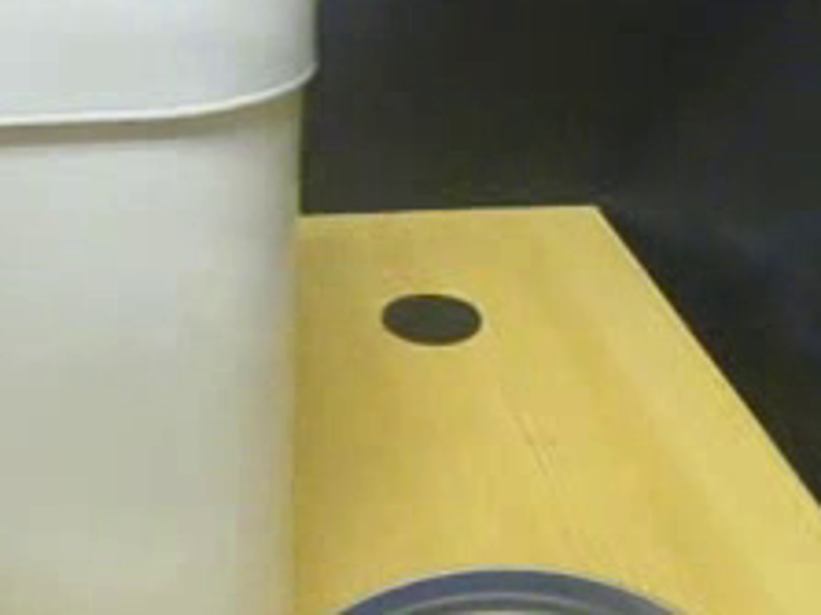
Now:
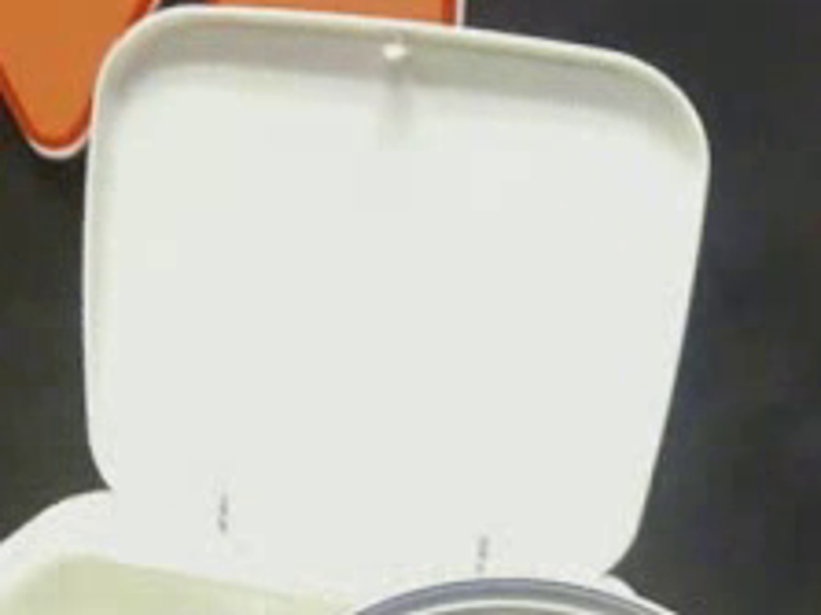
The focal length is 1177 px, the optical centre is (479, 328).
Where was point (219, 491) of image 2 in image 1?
out of view
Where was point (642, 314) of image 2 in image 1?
out of view
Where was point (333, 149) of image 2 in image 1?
out of view
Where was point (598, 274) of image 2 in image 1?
out of view
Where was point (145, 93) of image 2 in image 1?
out of view
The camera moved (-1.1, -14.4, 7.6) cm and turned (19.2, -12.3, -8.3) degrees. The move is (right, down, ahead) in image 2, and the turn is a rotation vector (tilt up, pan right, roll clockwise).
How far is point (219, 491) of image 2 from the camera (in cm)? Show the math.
Same point in image 1: out of view, so can't triangulate
Depth by eye ≈ 39.0 cm
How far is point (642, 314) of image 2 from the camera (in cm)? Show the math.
Same point in image 1: out of view, so can't triangulate
Depth by eye ≈ 34.6 cm
